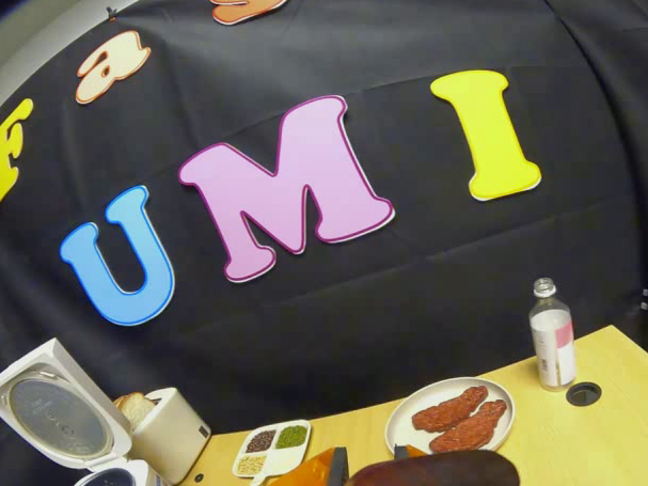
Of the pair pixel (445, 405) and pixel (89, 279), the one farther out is pixel (89, 279).
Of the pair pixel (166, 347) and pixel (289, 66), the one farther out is pixel (166, 347).
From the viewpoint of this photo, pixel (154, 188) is 677 millimeters away.
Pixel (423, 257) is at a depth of 635 millimeters.
